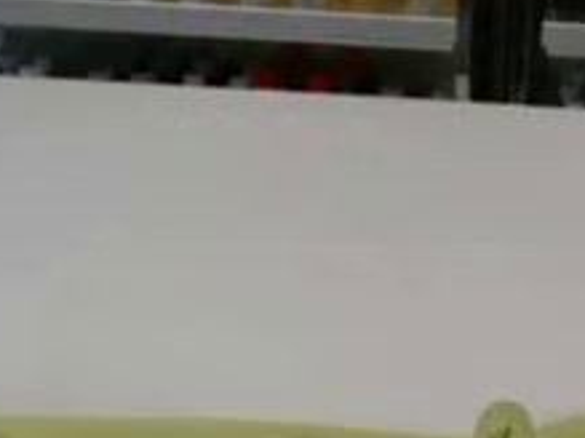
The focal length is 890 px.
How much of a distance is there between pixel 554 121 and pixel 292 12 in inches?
24.47

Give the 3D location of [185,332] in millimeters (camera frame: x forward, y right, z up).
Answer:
(378, -42, -47)

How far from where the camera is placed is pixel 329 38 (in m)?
1.133

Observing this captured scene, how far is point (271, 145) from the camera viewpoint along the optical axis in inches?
21.71

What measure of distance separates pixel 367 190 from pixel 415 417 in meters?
0.193

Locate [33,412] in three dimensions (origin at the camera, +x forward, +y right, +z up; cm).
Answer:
(33.9, -9.0, -7.0)

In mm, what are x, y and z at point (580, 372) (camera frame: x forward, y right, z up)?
(329, 112, -60)

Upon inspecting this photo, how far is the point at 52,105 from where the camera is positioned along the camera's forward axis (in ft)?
2.079

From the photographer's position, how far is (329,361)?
351 millimetres

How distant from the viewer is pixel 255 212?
0.472 m

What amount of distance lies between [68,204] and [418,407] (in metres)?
0.249

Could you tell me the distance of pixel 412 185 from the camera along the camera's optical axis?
49.0cm

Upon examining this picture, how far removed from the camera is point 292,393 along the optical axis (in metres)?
0.335

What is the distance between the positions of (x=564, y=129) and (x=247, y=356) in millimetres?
290

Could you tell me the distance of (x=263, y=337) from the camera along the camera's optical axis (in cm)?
37.1

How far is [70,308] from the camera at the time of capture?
403mm
